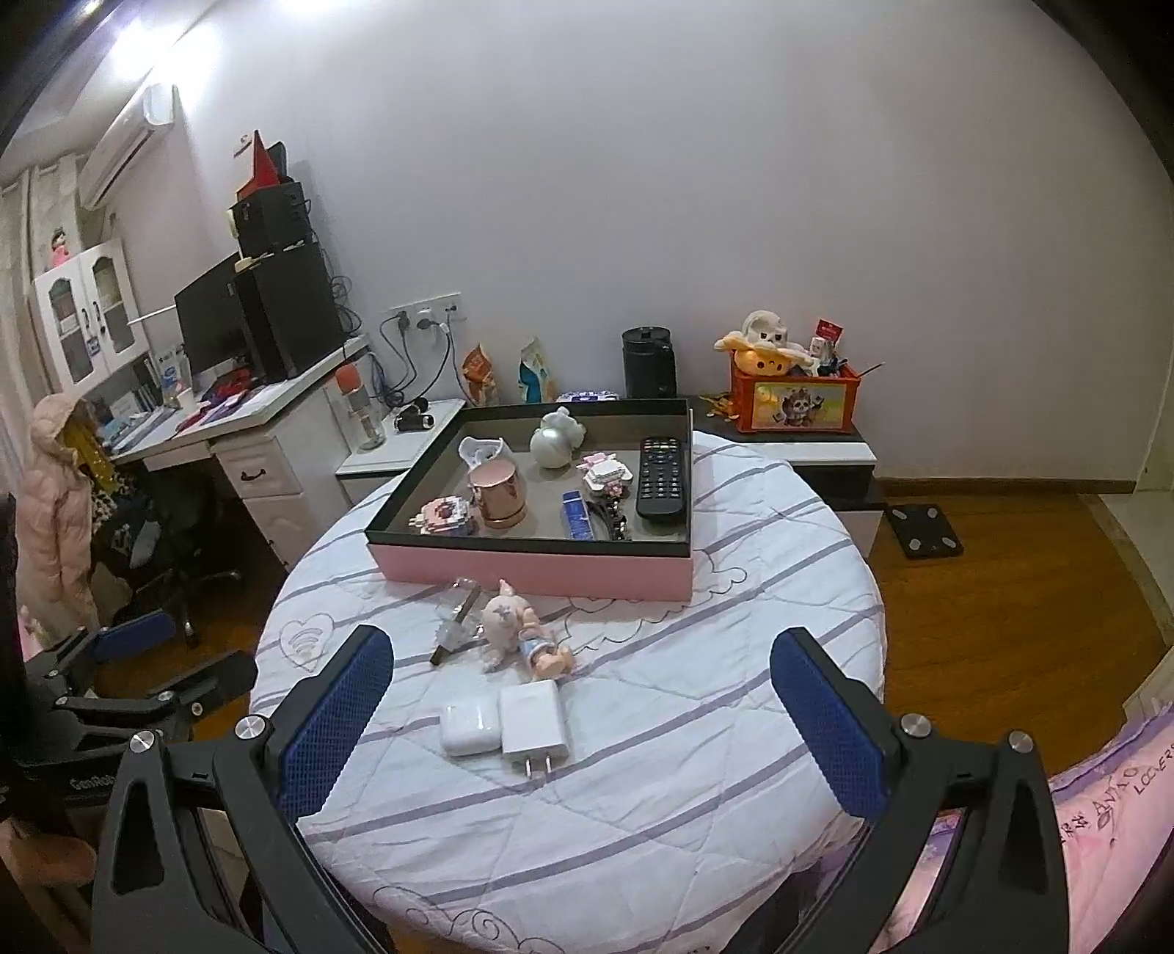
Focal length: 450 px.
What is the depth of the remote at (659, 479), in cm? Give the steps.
Physical size ≈ 4.9 cm
Edges: (638, 479), (688, 481)
Apparent size = √((688 − 638)² + (481 − 479)²) = 50 px
Depth = focal length × physical size / apparent size = 450 × 4.9 / 50 = 44.1 cm
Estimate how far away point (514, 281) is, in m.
1.184
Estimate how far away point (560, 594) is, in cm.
36.2
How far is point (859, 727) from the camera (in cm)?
6.4
